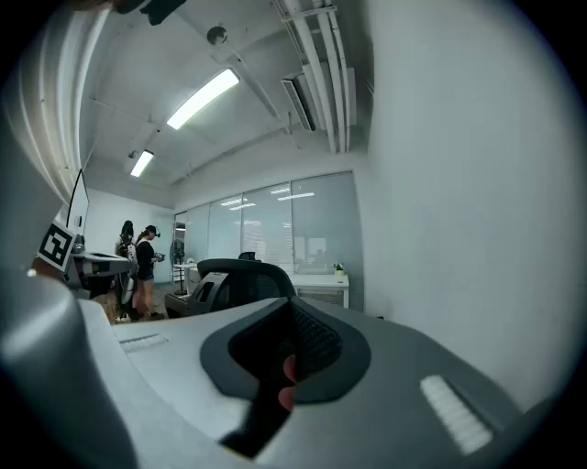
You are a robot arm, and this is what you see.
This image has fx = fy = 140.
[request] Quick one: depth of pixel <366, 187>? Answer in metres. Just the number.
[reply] 1.87
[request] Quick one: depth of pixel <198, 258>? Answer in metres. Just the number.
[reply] 3.04
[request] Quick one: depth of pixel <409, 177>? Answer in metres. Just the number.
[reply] 0.82
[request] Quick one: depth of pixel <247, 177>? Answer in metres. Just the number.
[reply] 2.71
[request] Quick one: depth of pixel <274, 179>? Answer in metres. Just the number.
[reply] 2.46
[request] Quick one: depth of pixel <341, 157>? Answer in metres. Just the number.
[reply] 2.05
